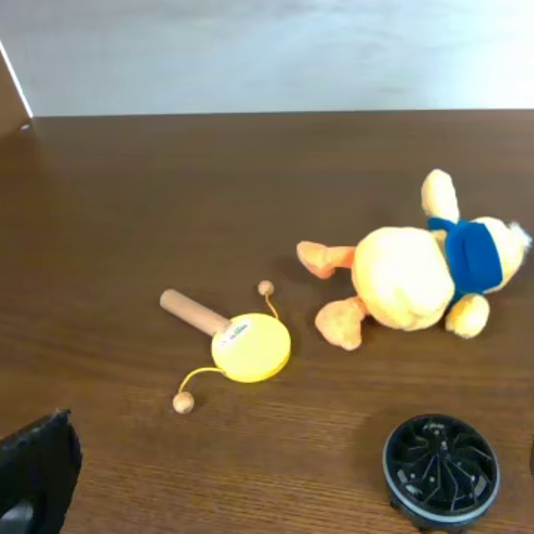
Prompt: What left/right and up/down correction puts the black ribbed wheel located at column 441, row 462 dead ahead of the jaws? A rough figure will do. Spell it out.
Response: Right by six centimetres; down by ten centimetres

Prompt: Looking down from my wrist, is the rattle located at column 249, row 338 off to my left? Return a boolean.
Response: True

Prompt: How far forward of the tool tip is the rattle located at column 249, row 338, along the tool axis? A rough figure will do. Spell it out.
Response: Nineteen centimetres

Prompt: If the end effector travels 15 centimetres straight along where it's pointed, does it stop short of the black ribbed wheel located at column 441, row 462? Return a boolean.
Response: False

